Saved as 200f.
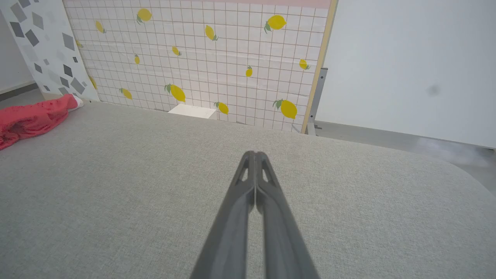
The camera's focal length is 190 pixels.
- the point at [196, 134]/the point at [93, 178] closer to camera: the point at [93, 178]
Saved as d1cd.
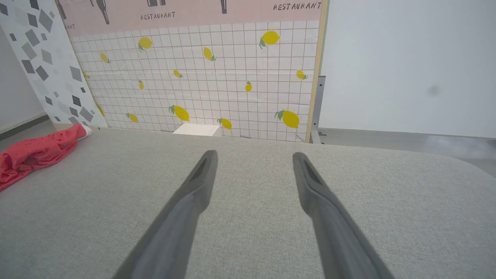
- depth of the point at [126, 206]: 293 millimetres
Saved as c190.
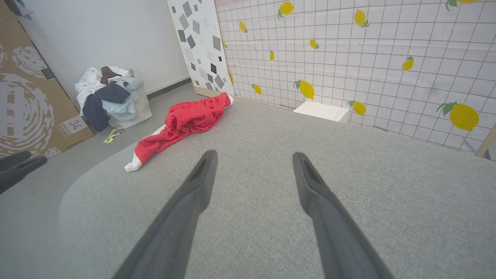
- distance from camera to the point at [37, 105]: 1198 millimetres
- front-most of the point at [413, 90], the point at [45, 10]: the point at [413, 90]
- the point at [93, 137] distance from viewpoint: 1480 millimetres
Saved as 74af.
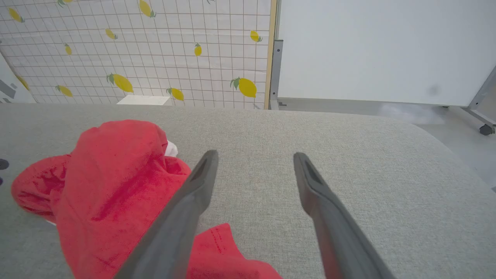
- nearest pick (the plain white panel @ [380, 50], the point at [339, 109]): the plain white panel @ [380, 50]
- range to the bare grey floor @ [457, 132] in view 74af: 992 millimetres
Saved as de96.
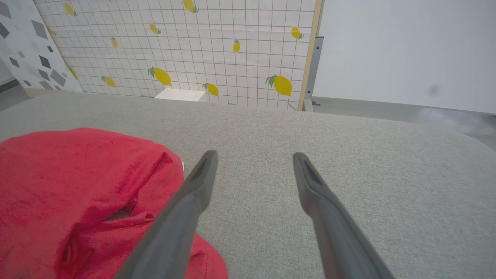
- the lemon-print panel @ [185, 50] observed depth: 840 millimetres
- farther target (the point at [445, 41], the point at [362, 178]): the point at [445, 41]
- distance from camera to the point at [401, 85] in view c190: 693 millimetres
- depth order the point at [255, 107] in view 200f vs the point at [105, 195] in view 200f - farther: the point at [255, 107] in view 200f
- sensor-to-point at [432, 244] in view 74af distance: 179 millimetres
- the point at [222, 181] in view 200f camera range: 298 millimetres
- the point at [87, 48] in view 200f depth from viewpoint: 1007 millimetres
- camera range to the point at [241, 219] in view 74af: 193 millimetres
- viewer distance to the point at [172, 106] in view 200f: 1081 millimetres
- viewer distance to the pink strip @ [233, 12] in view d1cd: 764 millimetres
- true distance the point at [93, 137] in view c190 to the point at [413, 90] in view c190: 2002 millimetres
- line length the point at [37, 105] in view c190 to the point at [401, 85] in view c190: 2030 millimetres
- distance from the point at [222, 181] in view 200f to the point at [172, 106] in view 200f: 910 millimetres
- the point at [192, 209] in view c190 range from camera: 77 millimetres
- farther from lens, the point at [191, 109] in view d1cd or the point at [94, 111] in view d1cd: the point at [94, 111] in view d1cd
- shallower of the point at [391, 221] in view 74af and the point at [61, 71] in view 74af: the point at [391, 221] in view 74af
